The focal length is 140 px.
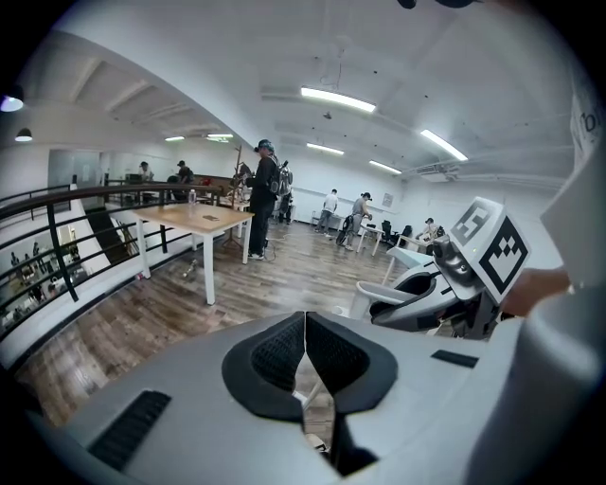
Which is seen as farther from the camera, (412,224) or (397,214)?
(397,214)

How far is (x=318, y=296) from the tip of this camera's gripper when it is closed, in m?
1.732

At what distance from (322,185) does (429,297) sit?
19.705 feet

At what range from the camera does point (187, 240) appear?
2016mm

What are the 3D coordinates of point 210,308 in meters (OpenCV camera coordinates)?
(-0.867, 0.620, 1.121)

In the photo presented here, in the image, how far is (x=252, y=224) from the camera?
2.047 meters

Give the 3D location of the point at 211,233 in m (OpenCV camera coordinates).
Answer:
(-0.699, -0.062, 0.972)

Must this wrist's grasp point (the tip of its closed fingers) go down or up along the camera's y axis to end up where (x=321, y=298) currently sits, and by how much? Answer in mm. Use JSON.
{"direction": "down", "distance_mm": 648}

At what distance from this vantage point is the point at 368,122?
2.877 m

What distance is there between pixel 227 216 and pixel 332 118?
3824mm

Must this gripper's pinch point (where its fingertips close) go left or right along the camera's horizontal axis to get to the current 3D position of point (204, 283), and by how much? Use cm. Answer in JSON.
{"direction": "left", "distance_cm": 113.4}

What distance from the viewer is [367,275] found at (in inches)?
103.58

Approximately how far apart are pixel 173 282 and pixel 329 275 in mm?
2160

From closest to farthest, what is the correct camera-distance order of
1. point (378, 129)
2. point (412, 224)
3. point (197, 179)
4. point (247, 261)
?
point (247, 261) < point (378, 129) < point (412, 224) < point (197, 179)

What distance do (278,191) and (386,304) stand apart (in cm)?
193.1

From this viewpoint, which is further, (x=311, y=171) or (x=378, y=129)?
(x=311, y=171)

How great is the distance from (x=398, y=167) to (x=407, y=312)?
21.784ft

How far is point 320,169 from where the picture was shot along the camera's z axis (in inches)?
214.04

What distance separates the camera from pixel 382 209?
5796 millimetres

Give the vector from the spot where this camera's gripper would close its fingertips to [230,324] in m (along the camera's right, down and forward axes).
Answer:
(-0.629, 0.646, 0.923)

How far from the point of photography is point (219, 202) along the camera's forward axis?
2.543 m

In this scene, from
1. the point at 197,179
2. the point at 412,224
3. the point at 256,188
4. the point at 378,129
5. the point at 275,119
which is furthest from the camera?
the point at 197,179

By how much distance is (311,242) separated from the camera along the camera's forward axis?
379.0cm

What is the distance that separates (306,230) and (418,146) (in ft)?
14.665

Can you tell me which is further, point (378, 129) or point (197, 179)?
point (197, 179)

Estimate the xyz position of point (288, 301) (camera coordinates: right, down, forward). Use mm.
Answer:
(-175, 663, 1504)

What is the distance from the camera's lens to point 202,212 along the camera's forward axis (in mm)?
1312
